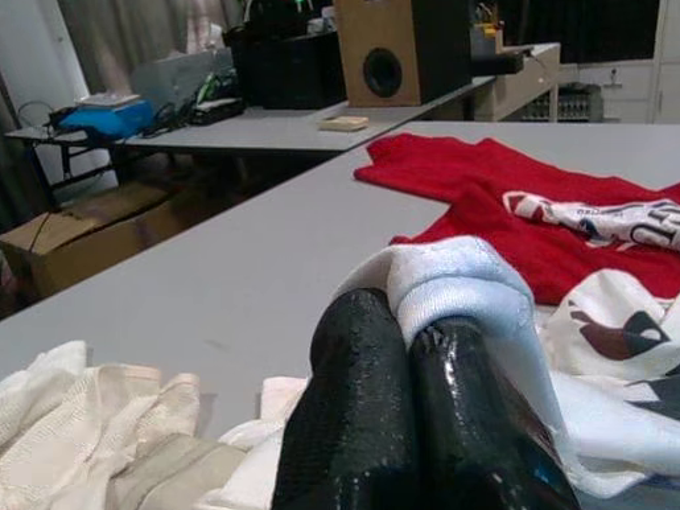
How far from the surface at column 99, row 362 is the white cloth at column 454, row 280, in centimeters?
Best guess: 45.7 cm.

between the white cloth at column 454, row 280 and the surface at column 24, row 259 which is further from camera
Probably the surface at column 24, row 259.

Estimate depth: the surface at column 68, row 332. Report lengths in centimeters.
It's roughly 52.9 cm from the lens.

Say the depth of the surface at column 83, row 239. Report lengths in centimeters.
About 116.7 cm from the camera.

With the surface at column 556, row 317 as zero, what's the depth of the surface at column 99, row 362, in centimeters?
9.4 cm more distance.

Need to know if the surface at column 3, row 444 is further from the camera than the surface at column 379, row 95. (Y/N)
N.

